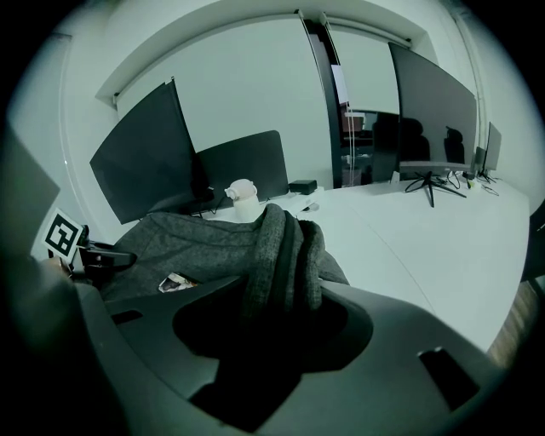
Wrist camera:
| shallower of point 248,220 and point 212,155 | point 248,220 |
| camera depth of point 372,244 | 0.214 m |
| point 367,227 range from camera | 0.259 m |
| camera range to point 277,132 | 0.380 m |
